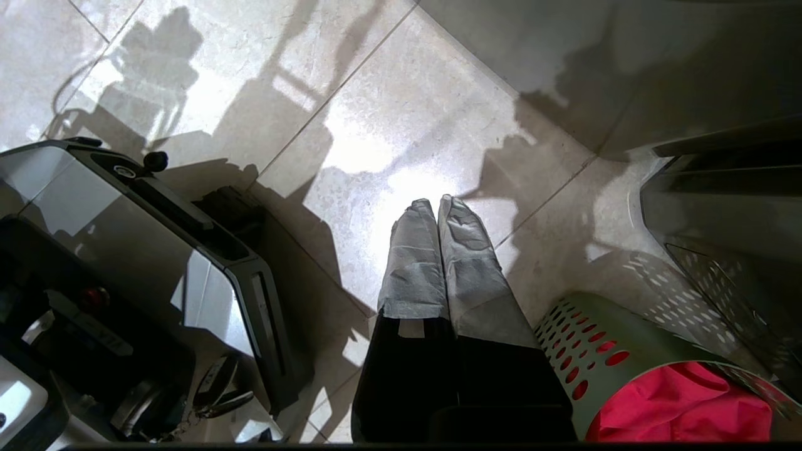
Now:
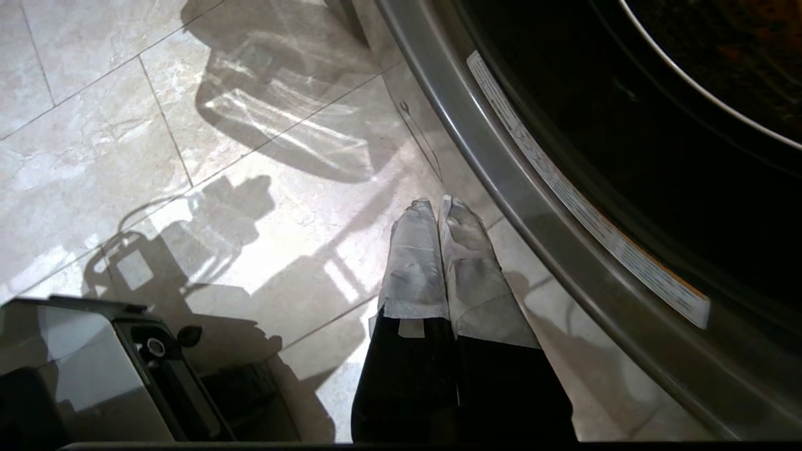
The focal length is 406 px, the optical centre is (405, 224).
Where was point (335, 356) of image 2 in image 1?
[310, 165]
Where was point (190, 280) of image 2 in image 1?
[148, 140]
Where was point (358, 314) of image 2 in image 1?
[320, 120]
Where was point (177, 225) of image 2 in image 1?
[112, 89]
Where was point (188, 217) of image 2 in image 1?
[118, 76]
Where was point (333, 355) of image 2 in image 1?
[308, 165]
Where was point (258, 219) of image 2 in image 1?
[191, 56]
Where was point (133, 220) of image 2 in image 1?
[64, 98]
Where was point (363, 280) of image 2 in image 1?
[315, 86]
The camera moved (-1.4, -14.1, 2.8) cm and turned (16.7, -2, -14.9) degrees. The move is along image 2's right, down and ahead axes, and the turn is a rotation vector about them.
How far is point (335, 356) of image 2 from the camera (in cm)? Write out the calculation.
In image 1: (310, 165)
Lens distortion: small
With the camera's turn undone = (310, 165) rotated by (-16.7, 2, 14.9) degrees = (328, 262)
Parallax in y = 262 - 356 = -94 px
Pixels from centre = 262 - 224 = 38 px
Depth = (focal length * move down - pixels from centre * move ahead) / parallax = (406 * (-14.1) - 38 * 2.8) / (-94) = (-5724.6 - 106.4) / (-94) = -5831 / (-94) = 62.0 cm
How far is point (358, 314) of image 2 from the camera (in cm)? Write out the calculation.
In image 1: (320, 120)
Lens distortion: small
With the camera's turn undone = (320, 120) rotated by (-16.7, 2, 14.9) degrees = (351, 224)
Parallax in y = 224 - 314 = -90 px
Pixels from centre = 224 - 224 = 0 px
Depth = (focal length * move down - pixels from centre * move ahead) / parallax = (406 * (-14.1) - 0 * 2.8) / (-90) = (-5724.6 - 0) / (-90) = -5724.6 / (-90) = 63.6 cm
